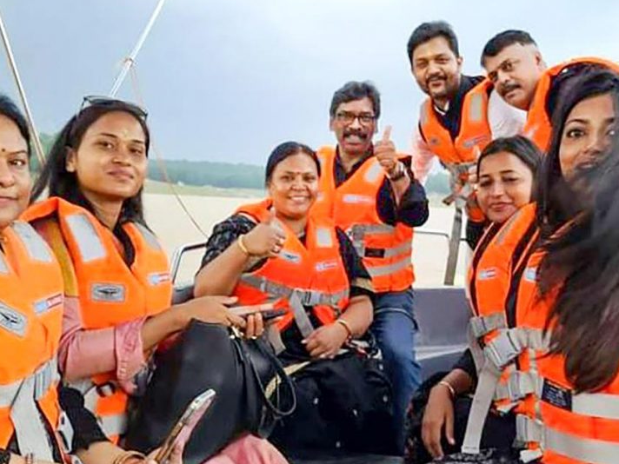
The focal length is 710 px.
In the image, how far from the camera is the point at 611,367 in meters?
1.05

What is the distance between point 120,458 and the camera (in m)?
1.34

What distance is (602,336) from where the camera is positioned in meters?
1.05

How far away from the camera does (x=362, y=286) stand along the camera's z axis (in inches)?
97.6

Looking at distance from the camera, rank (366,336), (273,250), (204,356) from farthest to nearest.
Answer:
(366,336) → (273,250) → (204,356)

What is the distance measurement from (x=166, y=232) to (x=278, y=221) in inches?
132

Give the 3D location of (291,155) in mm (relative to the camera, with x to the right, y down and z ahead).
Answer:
(-57, -246, 2296)

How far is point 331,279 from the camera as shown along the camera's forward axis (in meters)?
2.37

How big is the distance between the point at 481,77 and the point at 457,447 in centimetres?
193

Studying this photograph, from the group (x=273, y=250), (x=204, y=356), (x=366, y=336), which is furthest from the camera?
(x=366, y=336)

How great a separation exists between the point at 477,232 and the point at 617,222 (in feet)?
6.00

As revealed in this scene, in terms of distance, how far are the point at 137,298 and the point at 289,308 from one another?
2.37 ft

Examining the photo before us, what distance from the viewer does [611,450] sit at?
3.50ft

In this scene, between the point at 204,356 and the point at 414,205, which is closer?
the point at 204,356

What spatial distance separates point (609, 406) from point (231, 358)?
0.78 metres

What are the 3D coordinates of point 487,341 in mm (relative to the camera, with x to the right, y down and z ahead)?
(421, 261, 1660)

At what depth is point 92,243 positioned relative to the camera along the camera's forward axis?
5.11 feet

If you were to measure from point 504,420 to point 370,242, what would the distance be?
1419 mm

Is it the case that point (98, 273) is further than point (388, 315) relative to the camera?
No

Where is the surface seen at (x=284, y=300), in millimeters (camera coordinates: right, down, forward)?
(-78, 217, 2265)

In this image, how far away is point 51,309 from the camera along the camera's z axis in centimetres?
129

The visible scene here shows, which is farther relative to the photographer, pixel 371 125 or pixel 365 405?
pixel 371 125

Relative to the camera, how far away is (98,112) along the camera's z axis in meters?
1.68
